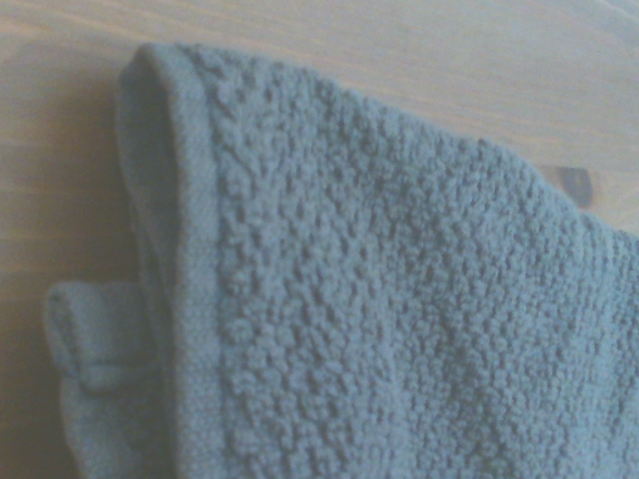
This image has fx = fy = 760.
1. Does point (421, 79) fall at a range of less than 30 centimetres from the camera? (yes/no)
yes
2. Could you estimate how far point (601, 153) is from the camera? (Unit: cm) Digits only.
28.4
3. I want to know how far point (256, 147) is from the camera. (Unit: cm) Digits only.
12.2
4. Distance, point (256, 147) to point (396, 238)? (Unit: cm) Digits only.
3.7
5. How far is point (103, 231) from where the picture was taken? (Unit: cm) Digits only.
12.7
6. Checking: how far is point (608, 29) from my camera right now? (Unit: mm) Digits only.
297
